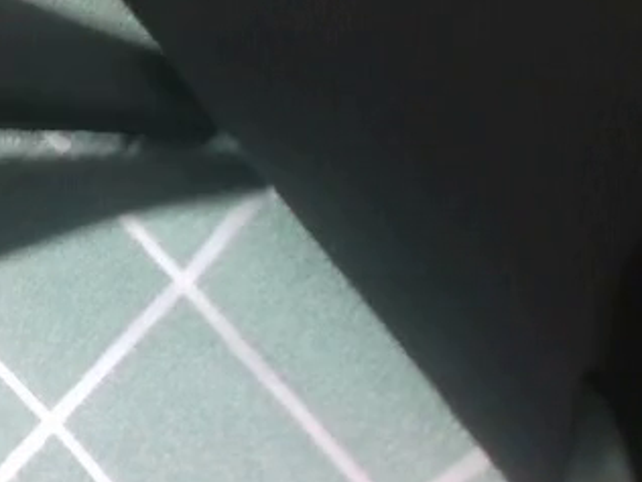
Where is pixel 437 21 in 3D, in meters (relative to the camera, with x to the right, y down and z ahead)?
(0.014, -0.026, 0.149)

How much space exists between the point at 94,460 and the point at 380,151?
92 millimetres

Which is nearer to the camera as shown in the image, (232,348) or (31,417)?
(232,348)

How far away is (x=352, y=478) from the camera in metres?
0.19

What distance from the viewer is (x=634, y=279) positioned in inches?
5.71

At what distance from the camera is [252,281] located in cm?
19.3

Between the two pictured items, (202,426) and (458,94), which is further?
(202,426)

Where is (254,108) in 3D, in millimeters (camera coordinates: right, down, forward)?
(-9, -17, 162)

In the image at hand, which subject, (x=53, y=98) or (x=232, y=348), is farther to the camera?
(x=232, y=348)

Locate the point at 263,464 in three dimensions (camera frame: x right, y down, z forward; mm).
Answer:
(-9, 36, 200)

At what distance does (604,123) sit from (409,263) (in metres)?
0.03

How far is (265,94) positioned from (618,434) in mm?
72

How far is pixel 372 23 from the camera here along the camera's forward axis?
15.2 centimetres

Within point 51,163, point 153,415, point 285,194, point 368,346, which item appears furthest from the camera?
point 153,415

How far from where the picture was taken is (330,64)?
0.511ft

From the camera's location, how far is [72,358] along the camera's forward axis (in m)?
0.21

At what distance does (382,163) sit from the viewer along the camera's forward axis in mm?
156

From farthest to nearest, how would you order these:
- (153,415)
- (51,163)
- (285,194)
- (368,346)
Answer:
(153,415) → (368,346) → (285,194) → (51,163)

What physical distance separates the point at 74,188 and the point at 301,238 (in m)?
0.05

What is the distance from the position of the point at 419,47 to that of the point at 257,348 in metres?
0.06

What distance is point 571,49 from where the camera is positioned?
0.468ft

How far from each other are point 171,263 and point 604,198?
0.257 ft

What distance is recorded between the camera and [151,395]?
0.21m
